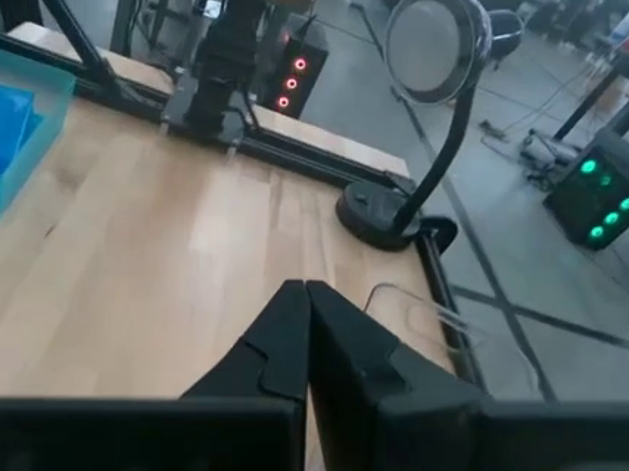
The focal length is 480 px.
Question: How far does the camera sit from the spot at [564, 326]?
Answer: about 2682 mm

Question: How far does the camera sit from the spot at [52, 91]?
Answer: about 584 mm

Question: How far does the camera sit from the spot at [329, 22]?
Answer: about 4530 mm

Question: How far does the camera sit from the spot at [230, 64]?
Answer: about 653 mm

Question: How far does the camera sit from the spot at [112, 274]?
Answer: about 462 mm

